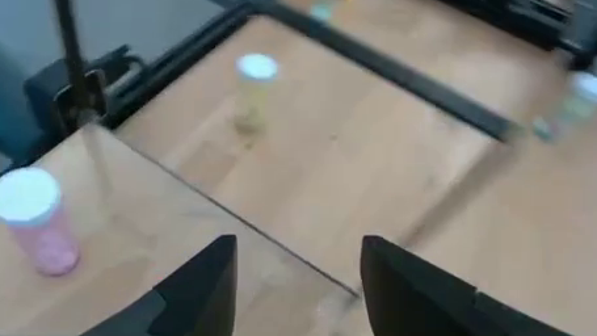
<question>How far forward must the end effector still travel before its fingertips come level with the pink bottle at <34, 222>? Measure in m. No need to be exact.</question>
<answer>0.06</answer>
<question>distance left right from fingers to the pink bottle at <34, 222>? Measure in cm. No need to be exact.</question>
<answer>left: 10</answer>
